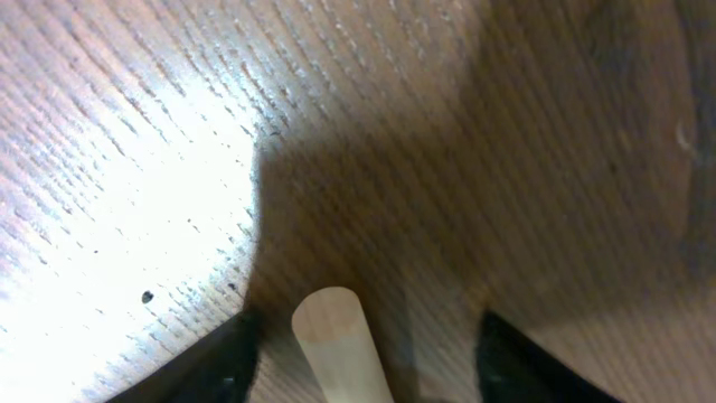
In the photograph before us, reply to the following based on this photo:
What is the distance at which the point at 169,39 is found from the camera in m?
0.069

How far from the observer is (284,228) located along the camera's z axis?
0.085m

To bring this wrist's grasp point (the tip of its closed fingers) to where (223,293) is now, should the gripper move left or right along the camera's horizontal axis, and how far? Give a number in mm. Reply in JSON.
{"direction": "left", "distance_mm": 34}

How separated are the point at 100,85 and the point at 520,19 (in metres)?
0.083

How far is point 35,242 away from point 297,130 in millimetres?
69

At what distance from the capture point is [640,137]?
3.06 inches

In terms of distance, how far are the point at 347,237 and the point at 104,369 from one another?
8.0 centimetres

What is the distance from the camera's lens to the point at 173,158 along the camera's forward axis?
3.06 inches

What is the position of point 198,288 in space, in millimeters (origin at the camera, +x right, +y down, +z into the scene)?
(-41, 21, 91)

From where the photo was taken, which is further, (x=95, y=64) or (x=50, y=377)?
(x=50, y=377)

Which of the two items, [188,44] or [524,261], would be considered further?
[524,261]

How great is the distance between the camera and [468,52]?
0.071m

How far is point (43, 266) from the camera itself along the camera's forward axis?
8.8 cm

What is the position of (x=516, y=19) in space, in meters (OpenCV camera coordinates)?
(0.029, -0.035, 0.068)

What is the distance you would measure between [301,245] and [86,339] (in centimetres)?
6.6

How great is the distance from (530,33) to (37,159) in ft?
0.345

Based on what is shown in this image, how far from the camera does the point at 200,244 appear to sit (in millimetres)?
86

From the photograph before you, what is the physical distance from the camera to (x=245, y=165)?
7.9 centimetres

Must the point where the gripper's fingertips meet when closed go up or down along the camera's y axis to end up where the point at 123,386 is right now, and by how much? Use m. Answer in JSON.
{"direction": "down", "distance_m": 0.019}

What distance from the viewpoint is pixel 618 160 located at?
80mm

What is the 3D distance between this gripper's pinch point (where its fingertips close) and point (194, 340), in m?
0.044

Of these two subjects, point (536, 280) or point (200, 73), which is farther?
point (536, 280)

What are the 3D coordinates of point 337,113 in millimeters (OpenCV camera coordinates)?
(-5, -18, 75)

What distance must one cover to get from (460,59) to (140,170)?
0.071 meters

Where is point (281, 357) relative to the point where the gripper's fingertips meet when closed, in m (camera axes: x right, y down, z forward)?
(-0.021, 0.009, 0.005)
